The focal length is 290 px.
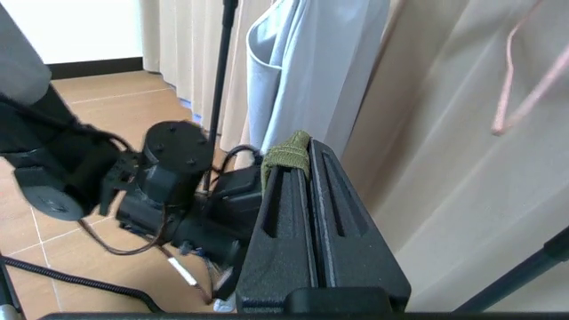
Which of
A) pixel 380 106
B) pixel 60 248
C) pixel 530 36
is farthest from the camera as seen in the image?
pixel 60 248

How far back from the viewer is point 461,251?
0.707 metres

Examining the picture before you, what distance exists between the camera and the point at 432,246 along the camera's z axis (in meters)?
0.763

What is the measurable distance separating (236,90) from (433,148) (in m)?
0.746

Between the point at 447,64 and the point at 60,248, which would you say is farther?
the point at 60,248

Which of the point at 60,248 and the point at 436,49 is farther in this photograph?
the point at 60,248

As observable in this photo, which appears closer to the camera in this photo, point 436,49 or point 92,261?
point 436,49

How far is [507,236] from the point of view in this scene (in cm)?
62.8

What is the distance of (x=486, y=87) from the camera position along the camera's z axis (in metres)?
0.573

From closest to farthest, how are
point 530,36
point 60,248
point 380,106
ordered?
1. point 530,36
2. point 380,106
3. point 60,248

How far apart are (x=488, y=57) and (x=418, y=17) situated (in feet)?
0.535

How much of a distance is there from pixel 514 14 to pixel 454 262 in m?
0.565

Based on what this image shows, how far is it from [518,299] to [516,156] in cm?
33.0

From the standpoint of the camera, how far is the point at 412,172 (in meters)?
0.741

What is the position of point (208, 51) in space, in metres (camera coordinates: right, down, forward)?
(-0.306, -0.450, 1.160)

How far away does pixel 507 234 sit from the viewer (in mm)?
626

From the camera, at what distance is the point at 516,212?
601 mm

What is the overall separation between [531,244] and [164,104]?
5.427ft

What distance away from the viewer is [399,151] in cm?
74.8

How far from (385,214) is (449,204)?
7.14 inches

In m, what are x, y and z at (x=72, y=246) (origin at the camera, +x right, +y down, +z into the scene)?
(-0.767, 0.306, 1.029)

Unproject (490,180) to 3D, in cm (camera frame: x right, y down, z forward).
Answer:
(44.9, 4.1, 62.1)

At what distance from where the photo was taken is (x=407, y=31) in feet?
2.080
